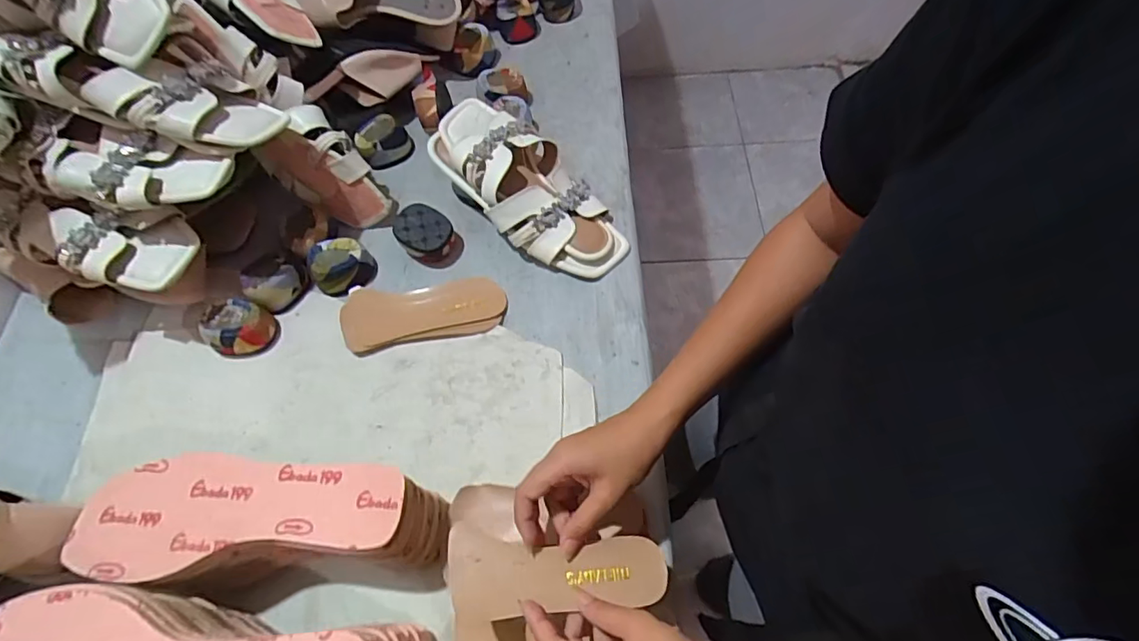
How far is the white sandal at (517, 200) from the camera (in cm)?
56.9
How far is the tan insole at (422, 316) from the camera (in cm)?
54.7
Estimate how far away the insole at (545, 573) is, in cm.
38.6
